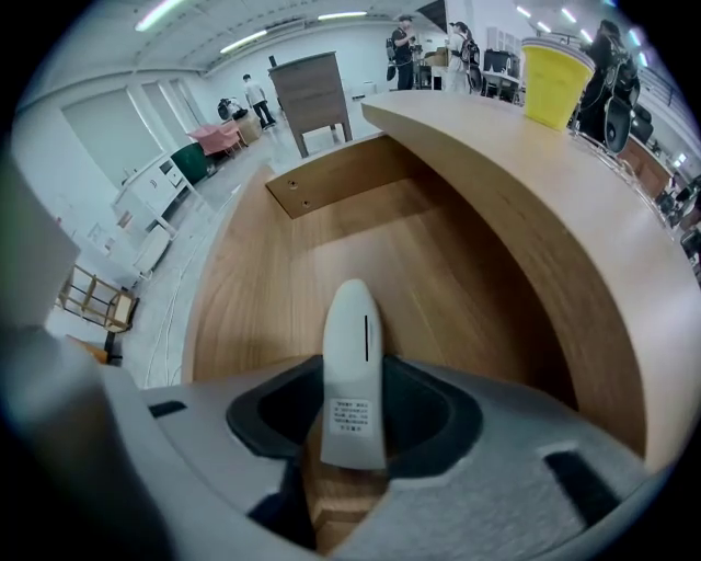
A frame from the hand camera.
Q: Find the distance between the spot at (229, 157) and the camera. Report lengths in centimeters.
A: 229.2
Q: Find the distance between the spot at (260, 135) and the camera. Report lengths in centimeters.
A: 272.3
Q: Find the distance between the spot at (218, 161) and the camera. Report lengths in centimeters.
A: 241.4
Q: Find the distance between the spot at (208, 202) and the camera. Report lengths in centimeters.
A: 126.9
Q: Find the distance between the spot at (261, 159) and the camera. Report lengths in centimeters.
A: 152.8
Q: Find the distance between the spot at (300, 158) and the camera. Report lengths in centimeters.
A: 123.3
